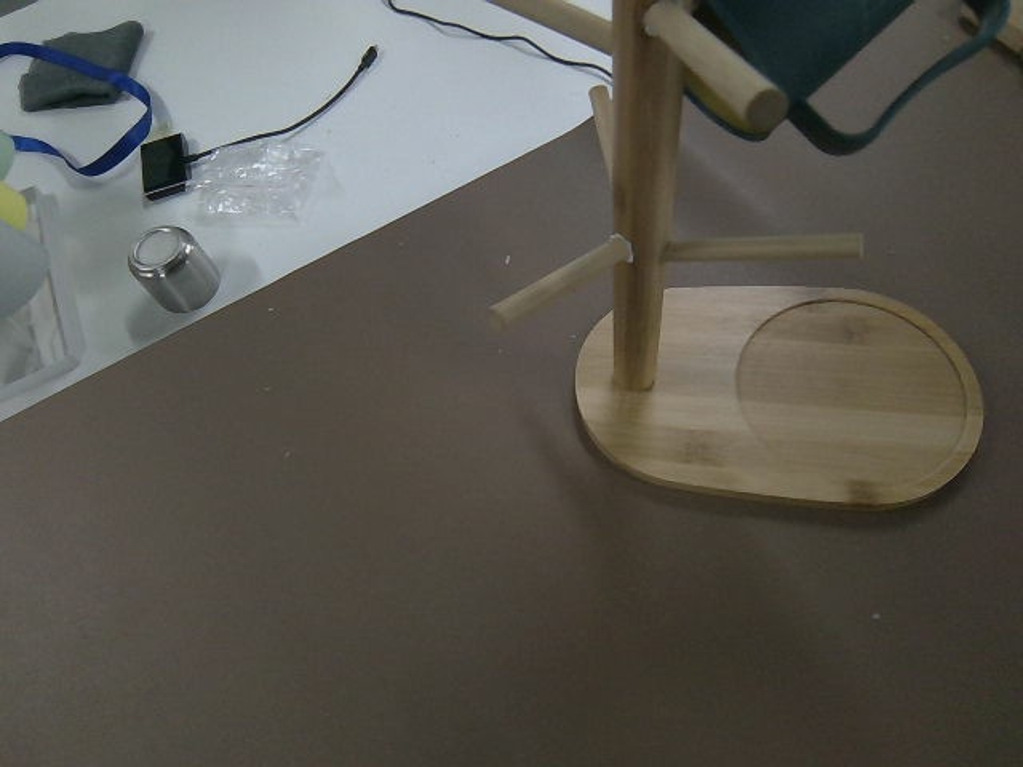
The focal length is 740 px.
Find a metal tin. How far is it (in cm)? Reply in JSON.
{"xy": [173, 267], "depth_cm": 59.6}
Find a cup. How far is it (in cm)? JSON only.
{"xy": [800, 48], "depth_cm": 23.6}
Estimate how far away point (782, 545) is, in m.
0.383
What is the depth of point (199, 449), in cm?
45.1
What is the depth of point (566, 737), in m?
0.351
